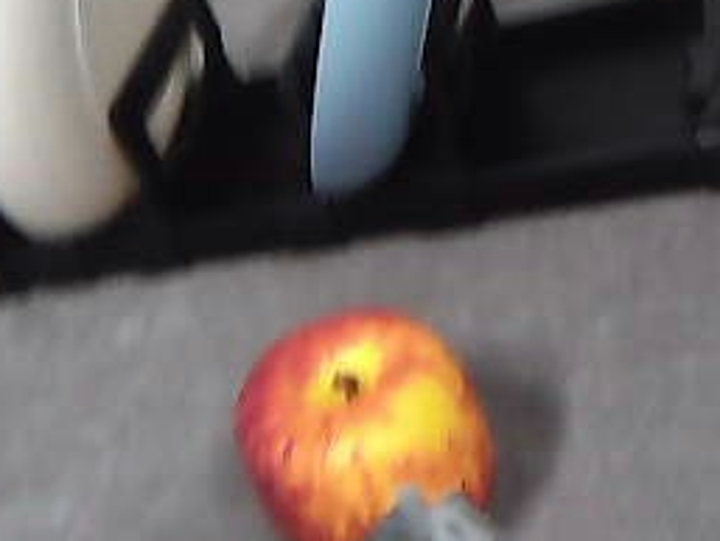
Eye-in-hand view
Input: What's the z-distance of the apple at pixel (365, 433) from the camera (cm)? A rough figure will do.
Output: ~33 cm
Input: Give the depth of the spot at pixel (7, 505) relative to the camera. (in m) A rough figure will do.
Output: ~0.46 m
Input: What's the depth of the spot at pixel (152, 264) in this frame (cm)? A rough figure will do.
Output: ~52 cm
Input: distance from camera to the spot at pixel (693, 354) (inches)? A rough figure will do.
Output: ~15 in
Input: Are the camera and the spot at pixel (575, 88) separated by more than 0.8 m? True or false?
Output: false
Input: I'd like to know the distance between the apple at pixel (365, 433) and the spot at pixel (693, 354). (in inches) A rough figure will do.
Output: ~5 in
